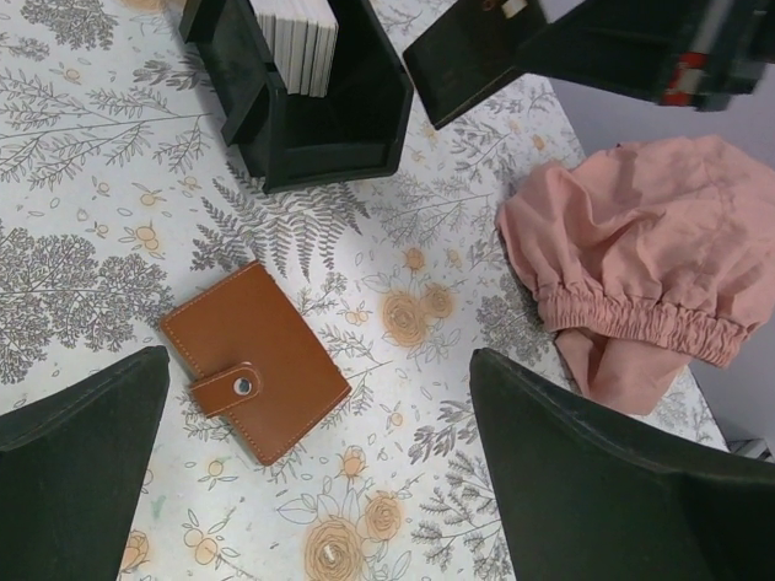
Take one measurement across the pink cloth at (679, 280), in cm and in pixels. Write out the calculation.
Real size ≈ 21.9 cm
Opposite edges: (608, 150), (725, 365)
Apparent size = sqrt((725 - 608)^2 + (365 - 150)^2) = 245 px
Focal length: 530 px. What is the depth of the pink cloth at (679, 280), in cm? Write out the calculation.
Depth = focal length * real size / apparent size = 530 * 21.9 / 245 = 47.4 cm
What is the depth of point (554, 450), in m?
0.096
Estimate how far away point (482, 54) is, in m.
0.290
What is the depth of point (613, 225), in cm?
45.9
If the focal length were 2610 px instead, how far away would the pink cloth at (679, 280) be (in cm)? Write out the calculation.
Depth = focal length * real size / apparent size = 2610 * 21.9 / 245 = 233.3 cm
